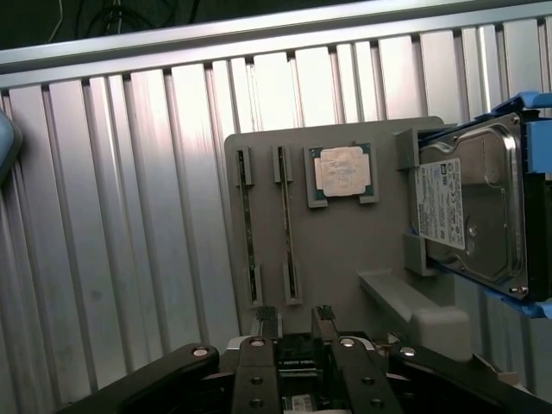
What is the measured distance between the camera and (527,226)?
0.573 ft

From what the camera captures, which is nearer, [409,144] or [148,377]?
[148,377]

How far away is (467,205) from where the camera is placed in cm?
21.8

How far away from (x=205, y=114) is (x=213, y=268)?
15.0 cm

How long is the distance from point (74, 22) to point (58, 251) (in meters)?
1.202

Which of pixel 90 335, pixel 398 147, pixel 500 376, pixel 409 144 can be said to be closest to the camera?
pixel 500 376

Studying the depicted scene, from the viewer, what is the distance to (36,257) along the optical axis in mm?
334

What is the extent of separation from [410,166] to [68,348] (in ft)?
1.219

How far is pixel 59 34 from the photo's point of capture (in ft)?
3.877

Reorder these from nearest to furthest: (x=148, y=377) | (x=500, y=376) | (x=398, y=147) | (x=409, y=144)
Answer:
(x=148, y=377), (x=500, y=376), (x=409, y=144), (x=398, y=147)

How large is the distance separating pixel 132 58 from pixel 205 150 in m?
0.114

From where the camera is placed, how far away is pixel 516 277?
7.19 inches

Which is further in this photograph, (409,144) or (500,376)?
(409,144)

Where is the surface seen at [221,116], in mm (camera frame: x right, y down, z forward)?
(-52, -92, 327)

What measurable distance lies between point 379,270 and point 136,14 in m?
1.264

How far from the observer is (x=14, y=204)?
33.2 cm

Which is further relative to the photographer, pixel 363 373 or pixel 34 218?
pixel 34 218

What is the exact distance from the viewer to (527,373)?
0.337 meters

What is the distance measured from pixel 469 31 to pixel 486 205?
217mm

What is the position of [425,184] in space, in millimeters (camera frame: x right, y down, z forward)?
(123, -22, 276)

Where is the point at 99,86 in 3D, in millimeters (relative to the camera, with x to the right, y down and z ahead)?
(-171, -121, 327)

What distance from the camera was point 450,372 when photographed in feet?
0.291

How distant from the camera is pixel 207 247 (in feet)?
1.086
